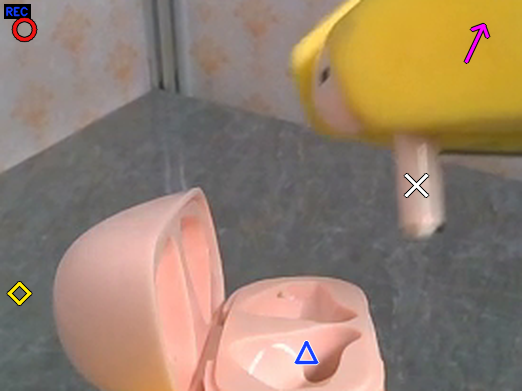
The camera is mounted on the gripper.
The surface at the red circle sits 76.3 cm from the camera.
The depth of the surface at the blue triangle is 9.1 cm.
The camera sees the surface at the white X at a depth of 10.3 cm.
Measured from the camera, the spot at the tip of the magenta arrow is 9.2 cm away.
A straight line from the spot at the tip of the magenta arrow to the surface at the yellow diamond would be 54.7 cm long.
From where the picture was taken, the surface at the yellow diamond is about 58.6 cm away.
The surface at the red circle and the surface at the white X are 73.0 cm apart.
